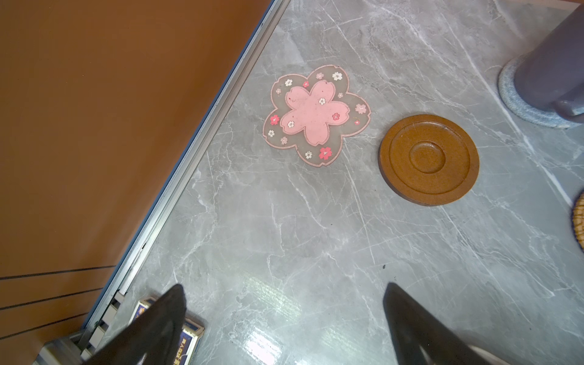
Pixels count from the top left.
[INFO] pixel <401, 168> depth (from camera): 10.0in
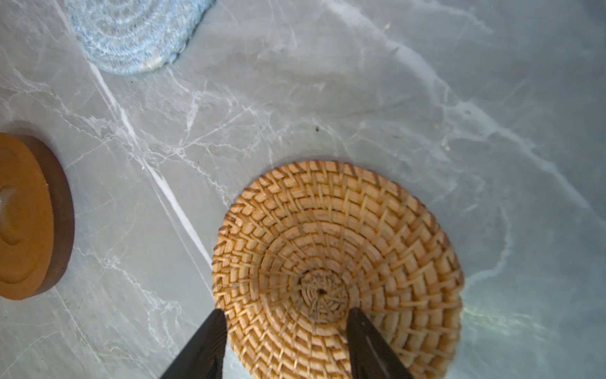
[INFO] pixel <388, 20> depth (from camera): 3.8in
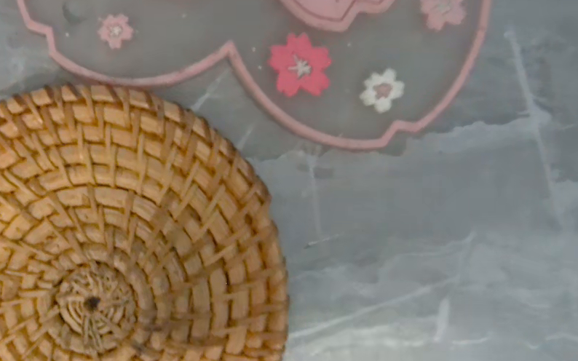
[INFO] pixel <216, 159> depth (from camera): 5.0in
